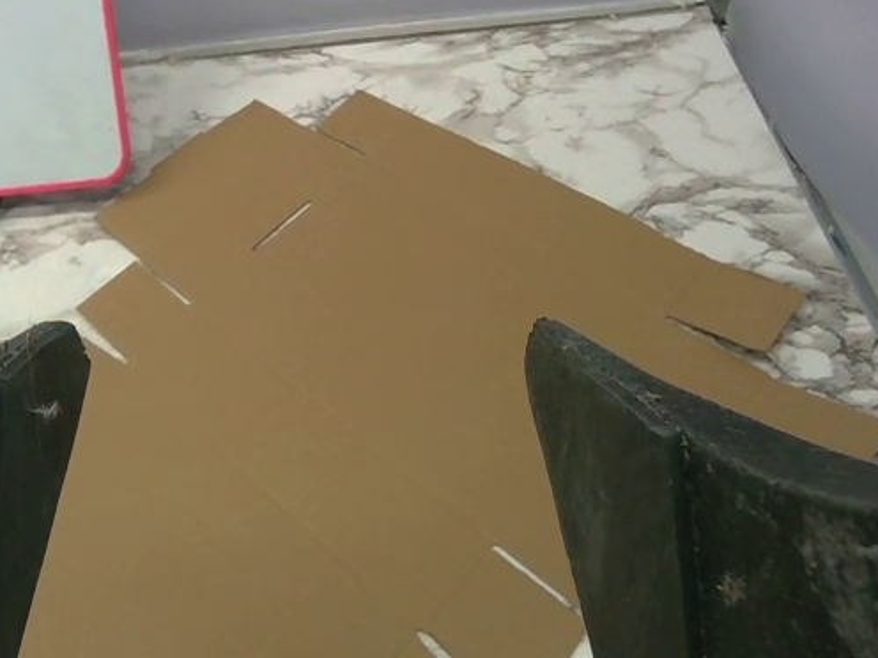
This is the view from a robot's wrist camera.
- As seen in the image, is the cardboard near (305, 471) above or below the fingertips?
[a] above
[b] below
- b
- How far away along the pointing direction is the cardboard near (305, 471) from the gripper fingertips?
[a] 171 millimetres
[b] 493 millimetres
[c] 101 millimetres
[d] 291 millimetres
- c
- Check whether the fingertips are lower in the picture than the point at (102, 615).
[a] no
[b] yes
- a
